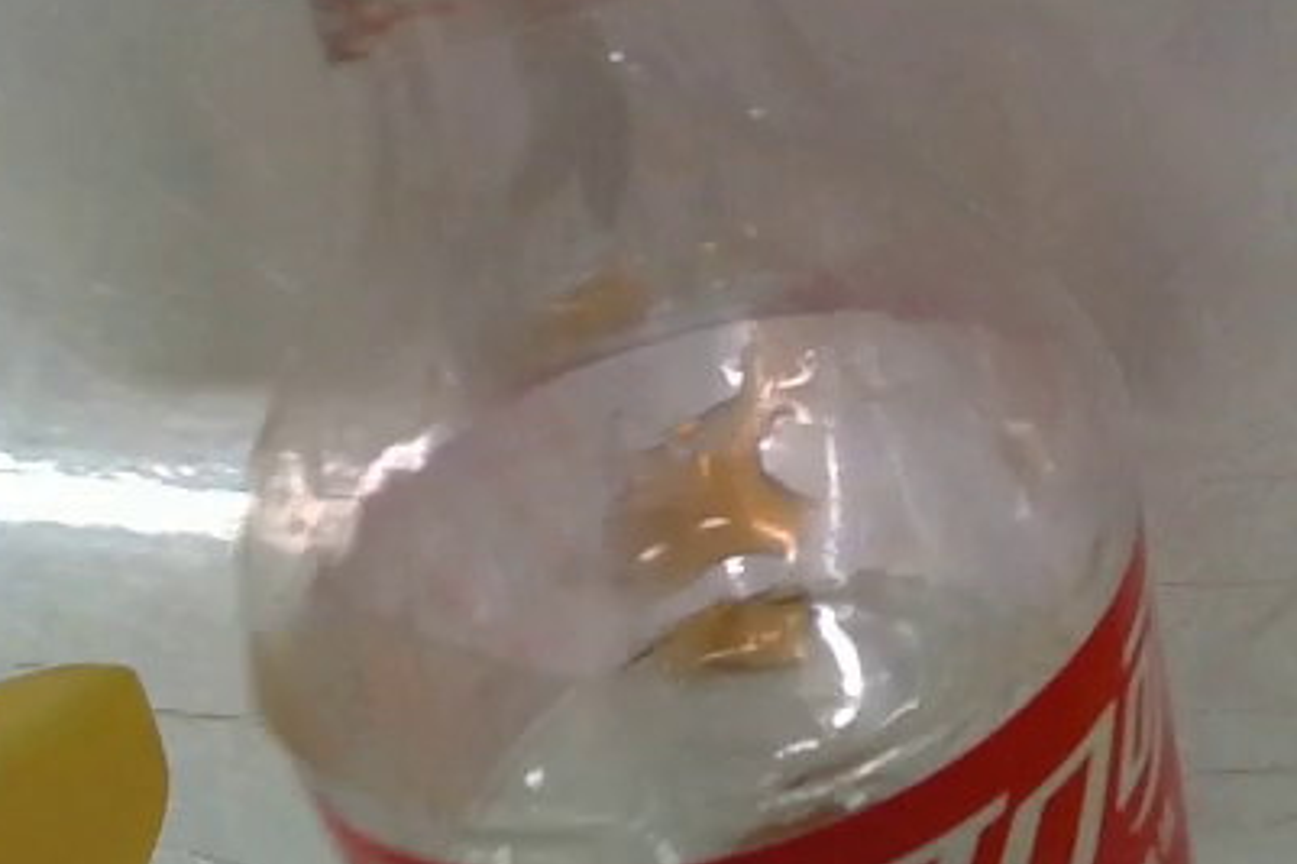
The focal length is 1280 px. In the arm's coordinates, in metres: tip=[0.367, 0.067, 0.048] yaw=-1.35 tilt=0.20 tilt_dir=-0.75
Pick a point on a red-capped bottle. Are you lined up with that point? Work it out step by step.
Red-capped bottle: at (706, 671)
Spot straight below the gripper: (787, 726)
Offset right in the image ≈ -0.006 m
Offset up in the image ≈ 0.012 m
Image right, in the arm's axes = (cos(yaw), sin(yaw)) = (cos(-1.35), sin(-1.35)) = (0.219, -0.976)
Image up, in the arm's axes = (-sin(yaw), cos(yaw)) = (0.976, 0.219)
Move = offset right · image right + offset up · image up = -0.006 · (0.219, -0.976) + 0.012 · (0.976, 0.219) = (0.010, 0.008) m
New position = tip + move = (0.367, 0.067) + (0.010, 0.008) = (0.377, 0.075) m
Distance to move = √(0.010² + 0.008²) = 0.013 m
Lined up (within 0.02 m)? 0.013 < 0.02, so yes
